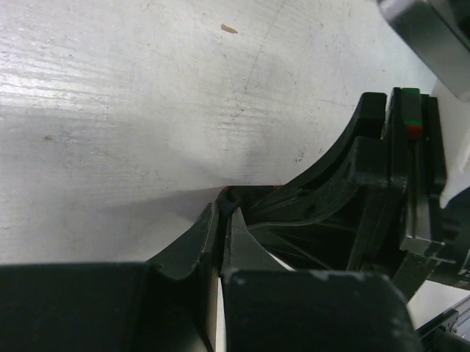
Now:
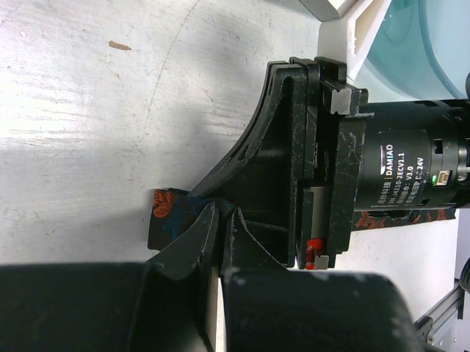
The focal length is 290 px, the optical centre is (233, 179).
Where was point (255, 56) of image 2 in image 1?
[334, 43]
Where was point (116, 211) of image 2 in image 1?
[213, 176]
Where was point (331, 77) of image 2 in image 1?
moved
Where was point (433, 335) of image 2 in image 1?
[457, 327]
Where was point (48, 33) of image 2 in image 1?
[177, 15]
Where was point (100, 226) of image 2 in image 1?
[200, 188]
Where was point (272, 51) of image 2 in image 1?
[348, 40]
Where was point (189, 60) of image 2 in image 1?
[281, 45]
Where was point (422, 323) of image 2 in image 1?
[448, 315]
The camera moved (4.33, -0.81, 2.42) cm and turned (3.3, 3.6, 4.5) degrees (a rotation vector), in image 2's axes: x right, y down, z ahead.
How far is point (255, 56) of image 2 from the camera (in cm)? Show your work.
Match in image 1: (334, 43)
Lens distortion: small
With the camera's turn undone = (334, 43) rotated by (-3.3, -3.6, -4.5) degrees = (302, 59)
Disparity in x = 302 - 255 = 47 px
Pixels from centre = 302 - 233 = 69 px
Depth = (focal length · move right - pixels from centre · move ahead) / disparity = (290 · 4.33 - 69 · 2.42) / 47 = (1255.7 - 166.98) / 47 = 1088.72 / 47 = 23.2 cm
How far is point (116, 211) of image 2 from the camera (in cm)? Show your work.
Match in image 1: (213, 176)
Lens distortion: small
With the camera's turn undone = (213, 176) rotated by (-3.3, -3.6, -4.5) degrees = (195, 195)
Disparity in x = 195 - 116 = 79 px
Pixels from centre = 195 - 233 = -38 px
Depth = (focal length · move right - pixels from centre · move ahead) / disparity = (290 · 4.33 - (-38) · 2.42) / 79 = (1255.7 - (-91.96)) / 79 = 1347.66 / 79 = 17.1 cm
